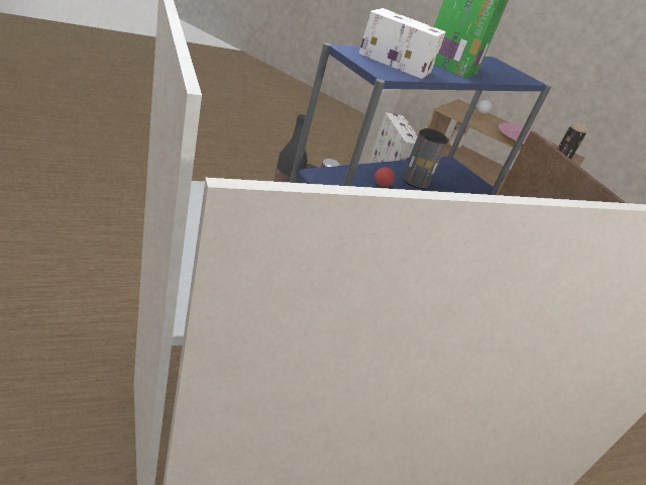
distance camera to the box at (401, 42) - 0.92 metres
the ball at (385, 177) distance from the can at (424, 158) - 0.10 metres
sensor-to-can at (424, 158) distance - 1.14 metres
farthest of the surface at (401, 159) and the ball at (385, 177) - The surface at (401, 159)
nearer the camera, the surface at (488, 117) or the surface at (334, 163) - The surface at (334, 163)
camera range to the surface at (504, 65) - 1.20 metres
viewer distance to the surface at (629, 422) - 1.42 metres
further back: the surface at (628, 431) or the surface at (423, 133) - The surface at (628, 431)
